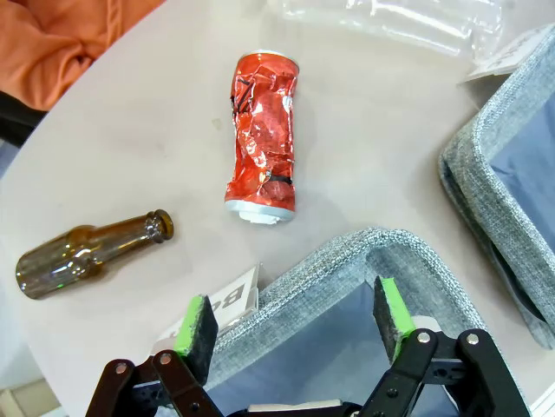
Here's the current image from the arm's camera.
Input: How wide do my fingers need to spread to hold the shiny red crushed can? Tell me briefly.
Output: About 4.1 cm across.
Input: What's the camera depth reading for the shiny red crushed can? Tell me briefly.
Output: The shiny red crushed can sits about 22.0 cm away.
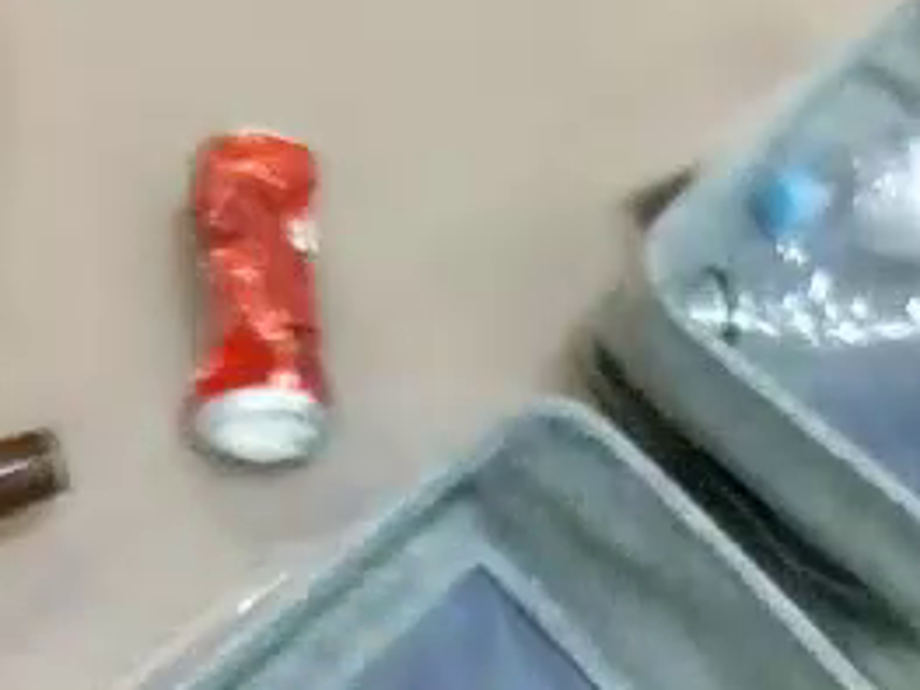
Input: How wide do my fingers need to spread to hold the red can? Tell me briefly.
Output: About 4.6 cm across.
Input: What's the camera depth reading for the red can? Tell me briefly.
Output: The red can sits about 47.1 cm away.
